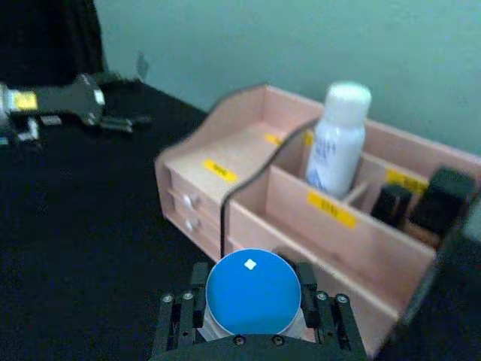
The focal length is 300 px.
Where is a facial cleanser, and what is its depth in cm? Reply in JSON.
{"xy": [338, 138], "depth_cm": 24.9}
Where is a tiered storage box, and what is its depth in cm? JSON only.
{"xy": [248, 150], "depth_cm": 37.5}
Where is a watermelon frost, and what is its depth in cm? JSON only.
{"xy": [253, 292], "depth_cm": 14.6}
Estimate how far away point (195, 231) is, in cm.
36.2
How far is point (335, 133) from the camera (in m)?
0.249
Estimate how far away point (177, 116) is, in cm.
65.3
